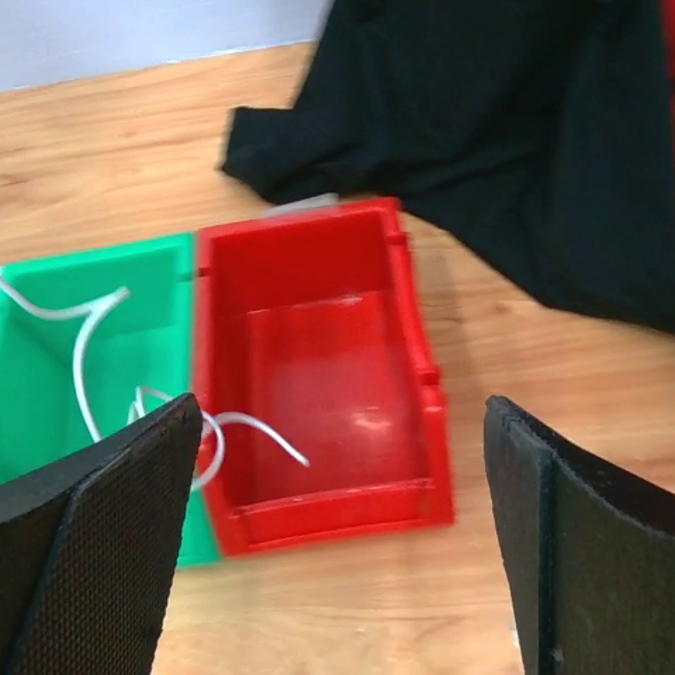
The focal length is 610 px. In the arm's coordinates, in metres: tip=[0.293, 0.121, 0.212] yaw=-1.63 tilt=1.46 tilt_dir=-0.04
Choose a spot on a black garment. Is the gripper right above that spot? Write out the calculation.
Black garment: at (483, 106)
Spot straight below the gripper: (408, 584)
Error right in the picture ≈ 0.065 m
Error up in the picture ≈ 0.276 m
Picture right, in the arm's axes = (cos(yaw), sin(yaw)) = (cos(-1.63), sin(-1.63)) = (-0.059, -0.998)
Picture up, in the arm's axes = (-sin(yaw), cos(yaw)) = (0.998, -0.059)
Move = error right * picture right + error up * picture up = 0.065 * (-0.059, -0.998) + 0.276 * (0.998, -0.059) = (0.272, -0.081) m
Target = tip + move = (0.293, 0.121) + (0.272, -0.081) = (0.565, 0.040) m
Distance to move = sqrt(0.272^2 + (-0.081)^2) = 0.284 m
Lined up (within 0.02 m)? 0.284 >= 0.02, so no
